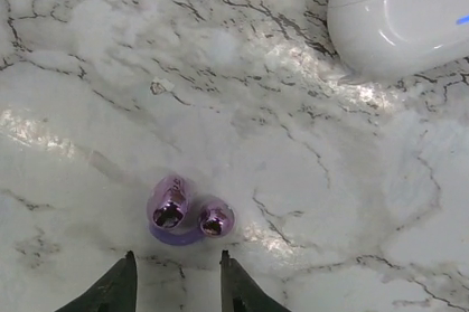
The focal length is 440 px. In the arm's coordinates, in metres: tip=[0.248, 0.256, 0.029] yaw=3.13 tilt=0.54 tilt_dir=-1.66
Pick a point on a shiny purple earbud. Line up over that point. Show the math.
Shiny purple earbud: pixel (168, 205)
Spot straight below the gripper: (177, 249)
Error right in the image ≈ -0.002 m
Error up in the image ≈ 0.022 m
Image right, in the arm's axes = (cos(yaw), sin(yaw)) = (cos(3.13), sin(3.13)) = (-1.000, 0.012)
Image up, in the arm's axes = (-sin(yaw), cos(yaw)) = (-0.012, -1.000)
Move = error right * image right + error up * image up = -0.002 * (-1.000, 0.012) + 0.022 * (-0.012, -1.000) = (0.002, -0.022) m
Goal = tip + move = (0.248, 0.256) + (0.002, -0.022) = (0.250, 0.234) m
Length of the move = sqrt(0.002^2 + (-0.022)^2) = 0.022 m
Lined up already (within 0.02 m)? 0.022 >= 0.02, so no
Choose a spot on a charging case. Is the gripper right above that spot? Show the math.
Charging case: pixel (418, 6)
Spot straight below the gripper: (177, 249)
Error right in the image ≈ 0.066 m
Error up in the image ≈ 0.080 m
Image right, in the arm's axes = (cos(yaw), sin(yaw)) = (cos(3.13), sin(3.13)) = (-1.000, 0.012)
Image up, in the arm's axes = (-sin(yaw), cos(yaw)) = (-0.012, -1.000)
Move = error right * image right + error up * image up = 0.066 * (-1.000, 0.012) + 0.080 * (-0.012, -1.000) = (-0.067, -0.079) m
Goal = tip + move = (0.248, 0.256) + (-0.067, -0.079) = (0.181, 0.177) m
Length of the move = sqrt((-0.067)^2 + (-0.079)^2) = 0.104 m
Lined up (within 0.02 m)? 0.104 >= 0.02, so no
